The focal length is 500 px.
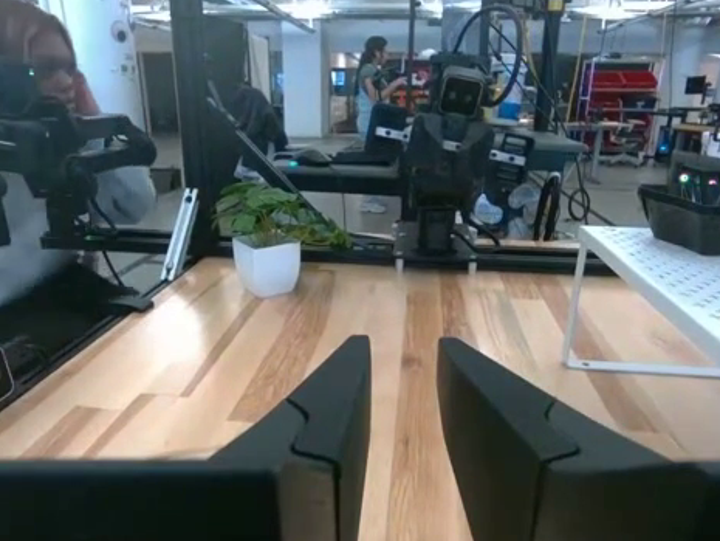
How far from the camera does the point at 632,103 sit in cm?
380.3

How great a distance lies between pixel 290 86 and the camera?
3.676 m

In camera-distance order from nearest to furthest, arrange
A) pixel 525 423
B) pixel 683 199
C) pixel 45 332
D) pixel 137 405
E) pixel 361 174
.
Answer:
pixel 525 423 → pixel 683 199 → pixel 137 405 → pixel 45 332 → pixel 361 174

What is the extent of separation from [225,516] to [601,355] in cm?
54.1

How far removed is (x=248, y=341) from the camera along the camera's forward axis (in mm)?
528

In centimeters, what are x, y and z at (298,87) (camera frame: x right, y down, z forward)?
(-45.4, -133.2, 367.0)

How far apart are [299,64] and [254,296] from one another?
3.358 m

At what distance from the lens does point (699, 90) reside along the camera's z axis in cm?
378.6

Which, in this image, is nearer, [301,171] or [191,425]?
[191,425]

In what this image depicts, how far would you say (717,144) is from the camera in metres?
3.817

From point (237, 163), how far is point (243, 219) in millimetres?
195

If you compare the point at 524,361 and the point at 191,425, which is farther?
the point at 524,361

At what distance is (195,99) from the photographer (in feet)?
2.342

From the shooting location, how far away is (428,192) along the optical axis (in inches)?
28.29

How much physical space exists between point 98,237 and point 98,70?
10.478 ft

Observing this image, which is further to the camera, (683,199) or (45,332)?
(45,332)

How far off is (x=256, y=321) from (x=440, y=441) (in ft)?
0.900

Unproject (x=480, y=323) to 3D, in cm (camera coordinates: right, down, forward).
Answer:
(13.8, 6.0, 57.8)

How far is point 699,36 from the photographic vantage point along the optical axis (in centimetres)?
369.7

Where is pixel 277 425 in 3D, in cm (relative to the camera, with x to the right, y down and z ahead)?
(-1.1, 2.1, 6.7)

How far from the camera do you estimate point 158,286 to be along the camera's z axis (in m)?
0.671

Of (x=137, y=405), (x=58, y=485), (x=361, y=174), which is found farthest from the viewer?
(x=361, y=174)

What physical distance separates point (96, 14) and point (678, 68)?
4.179m
